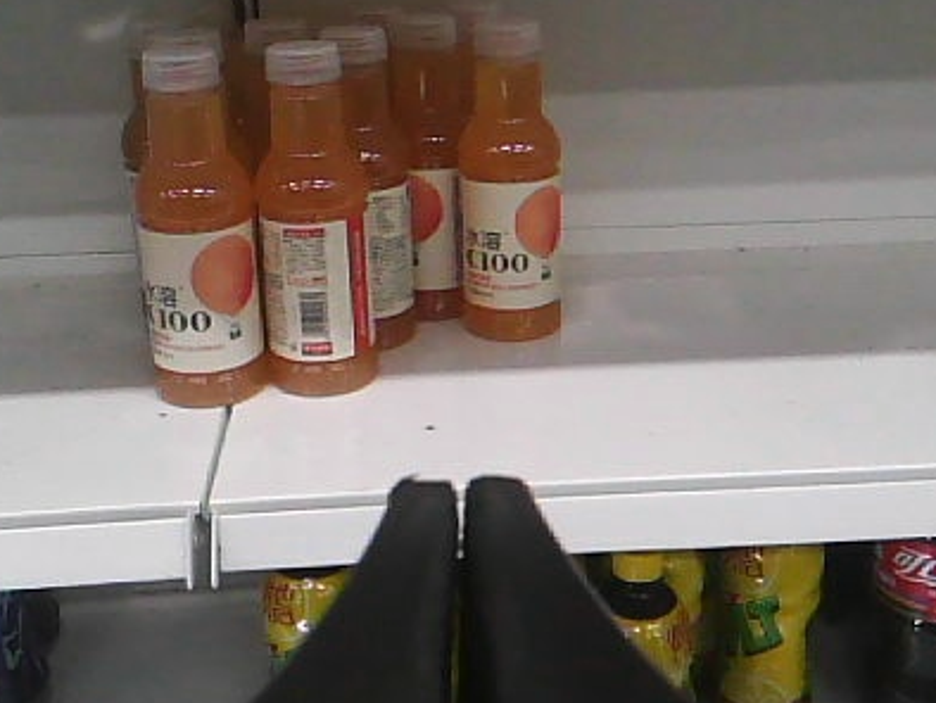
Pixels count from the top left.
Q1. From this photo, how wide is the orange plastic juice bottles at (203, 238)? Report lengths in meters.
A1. 0.063 meters or so.

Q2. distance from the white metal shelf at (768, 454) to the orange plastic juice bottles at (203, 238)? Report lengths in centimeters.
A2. Straight line: 31.7 centimeters.

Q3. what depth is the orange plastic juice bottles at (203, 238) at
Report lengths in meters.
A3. It's 0.630 meters away.

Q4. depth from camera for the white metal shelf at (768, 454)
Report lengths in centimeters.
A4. Depth: 60.5 centimeters.

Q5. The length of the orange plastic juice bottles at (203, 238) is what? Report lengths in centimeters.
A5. I'd guess 20.3 centimeters.

